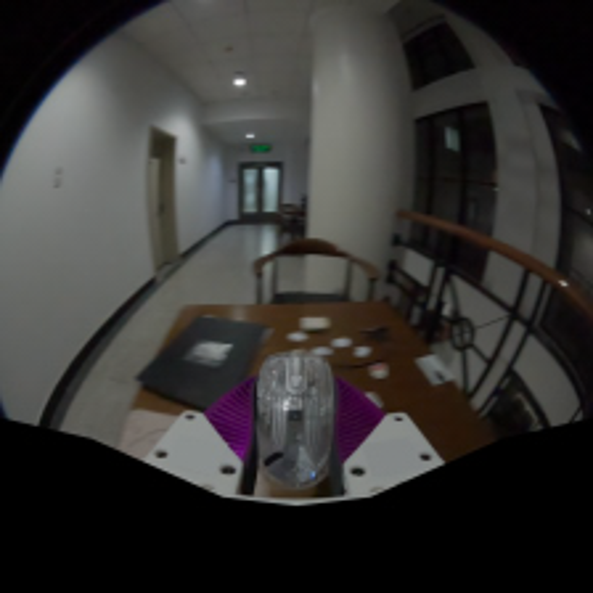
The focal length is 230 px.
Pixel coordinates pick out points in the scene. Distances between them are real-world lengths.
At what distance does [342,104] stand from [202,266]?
3.045 meters

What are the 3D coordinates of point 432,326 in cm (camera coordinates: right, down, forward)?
(76.0, 17.5, 112.9)

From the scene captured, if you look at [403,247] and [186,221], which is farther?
[186,221]

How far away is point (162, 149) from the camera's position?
2513 millimetres

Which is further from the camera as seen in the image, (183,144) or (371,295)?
(183,144)

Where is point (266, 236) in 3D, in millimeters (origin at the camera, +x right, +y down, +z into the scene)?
(-752, -1429, 5496)

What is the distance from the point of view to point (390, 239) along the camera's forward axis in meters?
1.520

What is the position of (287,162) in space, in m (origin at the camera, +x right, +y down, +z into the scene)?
(-0.288, -3.942, 6.081)

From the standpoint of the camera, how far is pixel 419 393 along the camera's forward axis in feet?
1.362

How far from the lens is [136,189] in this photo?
191.2 centimetres

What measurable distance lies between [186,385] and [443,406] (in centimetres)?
53.4

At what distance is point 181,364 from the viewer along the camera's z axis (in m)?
0.460

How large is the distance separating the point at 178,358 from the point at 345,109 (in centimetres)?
168.1

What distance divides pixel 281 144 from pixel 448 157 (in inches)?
183.23

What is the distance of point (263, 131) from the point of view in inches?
171.58

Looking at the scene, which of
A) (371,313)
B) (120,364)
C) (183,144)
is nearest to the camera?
(371,313)

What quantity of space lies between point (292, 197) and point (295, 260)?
3.466m

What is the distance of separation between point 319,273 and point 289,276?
146.6cm

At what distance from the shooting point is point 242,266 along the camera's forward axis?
11.421ft

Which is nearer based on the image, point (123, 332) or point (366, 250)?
point (366, 250)

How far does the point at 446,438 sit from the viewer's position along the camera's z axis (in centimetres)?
29.7

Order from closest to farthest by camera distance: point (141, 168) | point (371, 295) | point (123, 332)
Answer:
point (371, 295), point (123, 332), point (141, 168)

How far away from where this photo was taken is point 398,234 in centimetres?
152.1
